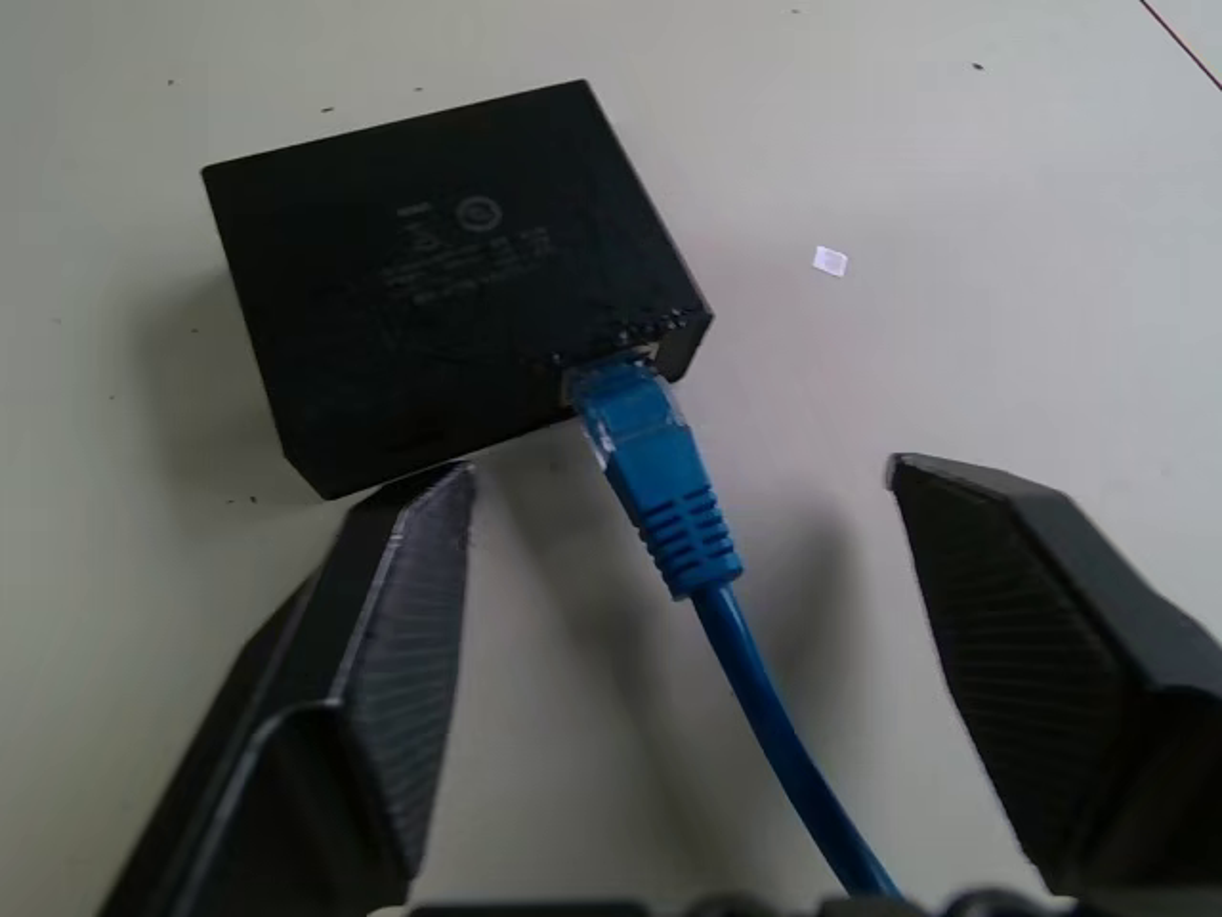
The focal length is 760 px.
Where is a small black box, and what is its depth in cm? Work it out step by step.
Pixel: (430, 262)
Edge pixels: (252, 337), (657, 217)
Size in the image = √((657 - 252)² + (337 - 217)²) = 422 px
Real size ≈ 5.6 cm
Distance = focal length × real size / size in the image = 760 × 5.6 / 422 = 10.1 cm
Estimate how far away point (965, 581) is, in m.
0.082
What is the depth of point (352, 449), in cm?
9.3
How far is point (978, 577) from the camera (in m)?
0.079
